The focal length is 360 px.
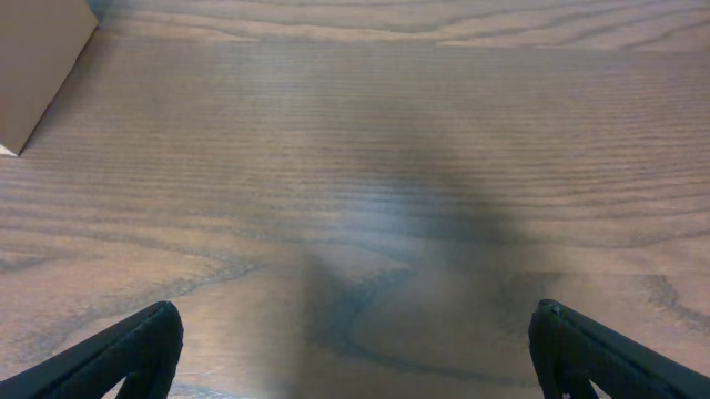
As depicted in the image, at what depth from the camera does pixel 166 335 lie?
0.089 metres

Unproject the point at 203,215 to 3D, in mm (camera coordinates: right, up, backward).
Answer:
(-85, -10, -206)

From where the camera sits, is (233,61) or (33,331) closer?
(33,331)

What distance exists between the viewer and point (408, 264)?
0.193m

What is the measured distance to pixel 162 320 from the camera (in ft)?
0.284

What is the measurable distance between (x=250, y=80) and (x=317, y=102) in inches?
2.11

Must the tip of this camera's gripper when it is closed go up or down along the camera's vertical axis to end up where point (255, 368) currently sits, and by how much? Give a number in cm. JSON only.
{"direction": "down", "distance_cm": 4.5}

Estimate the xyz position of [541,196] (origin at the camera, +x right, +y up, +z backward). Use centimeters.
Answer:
(11.3, 0.1, -21.3)

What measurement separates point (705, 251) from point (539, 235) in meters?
0.090

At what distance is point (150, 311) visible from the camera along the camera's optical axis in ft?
0.273

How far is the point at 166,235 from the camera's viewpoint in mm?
200

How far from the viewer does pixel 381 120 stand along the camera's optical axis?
9.47 inches

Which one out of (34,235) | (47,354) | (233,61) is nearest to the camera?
(47,354)

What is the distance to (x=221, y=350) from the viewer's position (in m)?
0.171

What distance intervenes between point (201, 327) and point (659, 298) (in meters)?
0.234

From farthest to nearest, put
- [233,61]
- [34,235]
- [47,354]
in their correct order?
[233,61]
[34,235]
[47,354]

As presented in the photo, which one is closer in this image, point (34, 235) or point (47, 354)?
point (47, 354)

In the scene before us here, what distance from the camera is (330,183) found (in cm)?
21.7

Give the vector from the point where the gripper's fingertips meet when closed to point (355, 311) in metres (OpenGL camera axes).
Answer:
(0.002, -0.023, -0.086)

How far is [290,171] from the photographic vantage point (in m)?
0.220

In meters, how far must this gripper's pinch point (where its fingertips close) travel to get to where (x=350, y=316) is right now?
0.088

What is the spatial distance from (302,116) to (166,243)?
0.373ft

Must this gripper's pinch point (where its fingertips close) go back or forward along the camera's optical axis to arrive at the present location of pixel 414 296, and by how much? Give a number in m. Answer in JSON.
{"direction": "forward", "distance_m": 0.090}

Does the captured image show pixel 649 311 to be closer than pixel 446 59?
Yes

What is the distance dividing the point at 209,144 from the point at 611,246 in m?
0.246

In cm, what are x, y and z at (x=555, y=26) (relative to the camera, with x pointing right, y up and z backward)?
(16.5, 14.0, -28.9)

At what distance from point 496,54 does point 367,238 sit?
0.594 feet
